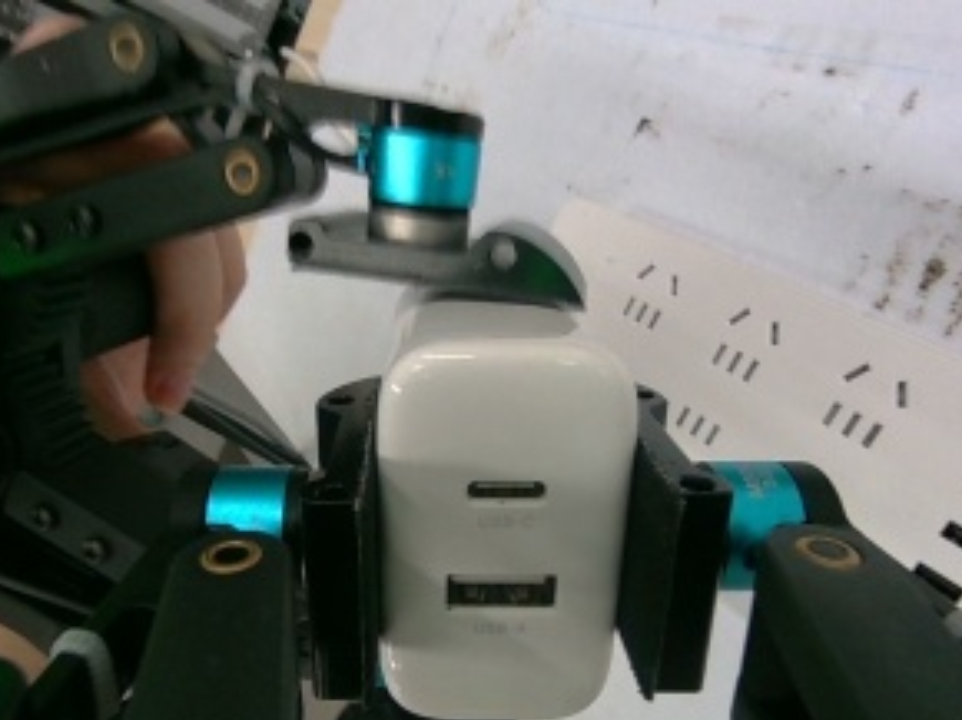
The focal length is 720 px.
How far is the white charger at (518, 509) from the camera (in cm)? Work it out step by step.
Actual size ≈ 2.9 cm
Opposite edges: (383, 509), (625, 509)
Apparent size = 625 - 383 = 242 px
Depth = focal length * actual size / apparent size = 720 * 2.9 / 242 = 8.6 cm
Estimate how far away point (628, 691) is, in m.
0.29
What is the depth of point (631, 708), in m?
0.28
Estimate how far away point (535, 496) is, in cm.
8.6
